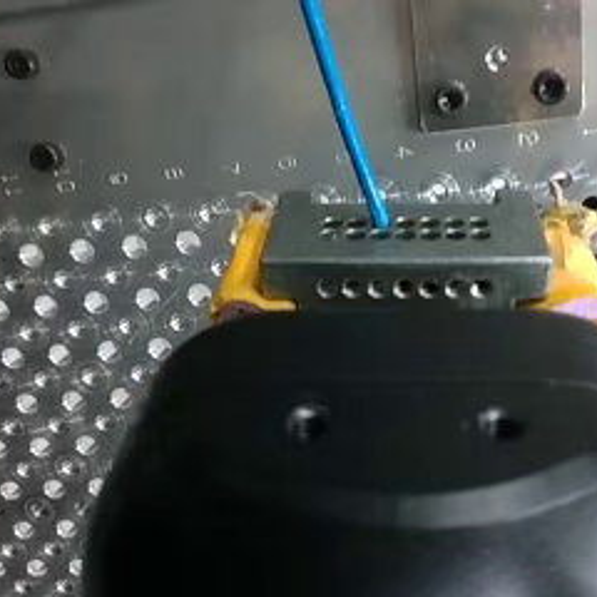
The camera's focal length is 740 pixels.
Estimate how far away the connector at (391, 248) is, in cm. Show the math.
True span ≈ 4.8 cm
Edges: (264, 248), (546, 248)
Span in the image = 546 − 264 = 282 px
Depth = focal length × true span / span in the image = 740 × 4.8 / 282 = 12.6 cm
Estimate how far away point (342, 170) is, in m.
0.253
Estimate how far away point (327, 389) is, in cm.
8.3
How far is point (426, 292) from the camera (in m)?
0.131
